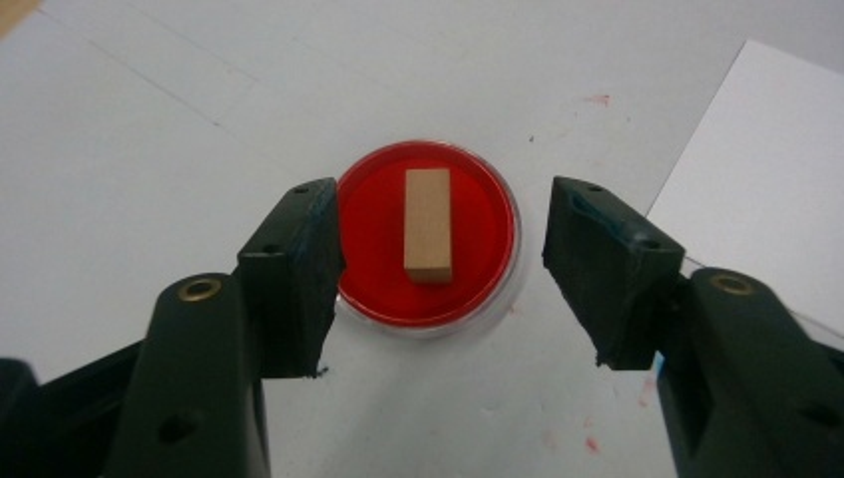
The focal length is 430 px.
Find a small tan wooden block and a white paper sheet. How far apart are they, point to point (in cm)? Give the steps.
Small tan wooden block: at (428, 226), depth ≈ 13.9 cm
White paper sheet: at (773, 170), depth ≈ 17.1 cm
Offset in the image plane ≈ 14.1 cm
Depth offset = 17.1 − 13.9 = 3.2 cm
Total distance = √(offset in the image plane² + depth offset²) = √(14.1² + 3.2²) = 14.5 cm
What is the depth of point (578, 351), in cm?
15.9
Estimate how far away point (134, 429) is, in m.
0.049
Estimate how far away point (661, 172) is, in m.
0.176
